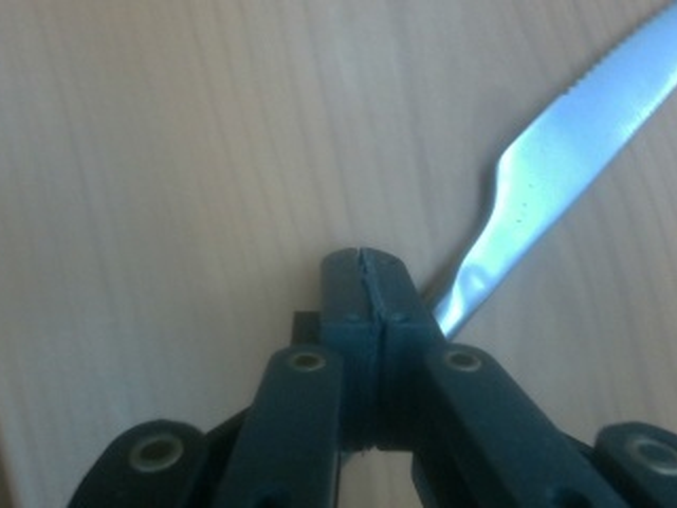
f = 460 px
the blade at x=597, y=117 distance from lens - 12cm
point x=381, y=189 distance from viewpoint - 12cm
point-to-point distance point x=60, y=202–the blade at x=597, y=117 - 14cm
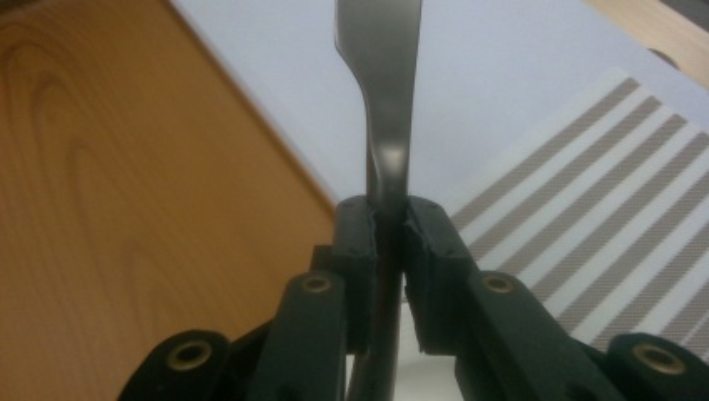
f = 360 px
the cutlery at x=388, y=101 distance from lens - 8cm
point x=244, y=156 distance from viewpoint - 27cm
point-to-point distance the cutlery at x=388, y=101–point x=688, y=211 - 30cm
